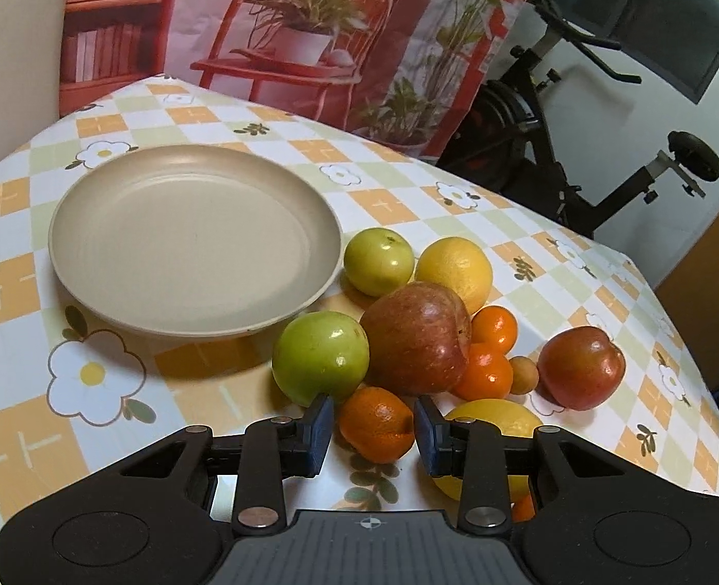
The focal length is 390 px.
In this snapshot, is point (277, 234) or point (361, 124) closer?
point (277, 234)

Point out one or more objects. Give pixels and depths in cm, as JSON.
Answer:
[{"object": "red apple", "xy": [416, 337], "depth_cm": 18.4}, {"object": "tangerine", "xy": [377, 420], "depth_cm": 16.4}, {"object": "green apple", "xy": [321, 361], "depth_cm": 16.9}, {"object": "beige plate", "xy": [194, 236], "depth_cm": 24.3}]

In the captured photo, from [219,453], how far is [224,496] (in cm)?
7.5

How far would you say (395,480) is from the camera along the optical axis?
178 millimetres

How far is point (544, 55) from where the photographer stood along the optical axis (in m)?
1.06

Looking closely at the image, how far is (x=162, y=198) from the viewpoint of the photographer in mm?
254

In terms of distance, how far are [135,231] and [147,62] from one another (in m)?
0.59

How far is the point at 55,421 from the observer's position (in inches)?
5.24

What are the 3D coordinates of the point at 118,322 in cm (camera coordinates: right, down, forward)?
(-11.4, 1.3, 15.7)

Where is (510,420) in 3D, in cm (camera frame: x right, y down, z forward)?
(6.7, 5.6, 15.6)

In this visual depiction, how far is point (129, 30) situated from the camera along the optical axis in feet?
1.60

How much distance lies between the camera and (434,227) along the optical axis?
37.5 centimetres

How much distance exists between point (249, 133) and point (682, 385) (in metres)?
0.61

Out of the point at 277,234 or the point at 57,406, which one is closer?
the point at 57,406

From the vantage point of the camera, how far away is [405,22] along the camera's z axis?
84.1 cm

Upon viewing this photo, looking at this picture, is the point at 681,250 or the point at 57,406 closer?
the point at 57,406

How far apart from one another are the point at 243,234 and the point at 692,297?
3.146 feet

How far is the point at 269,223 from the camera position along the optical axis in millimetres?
277
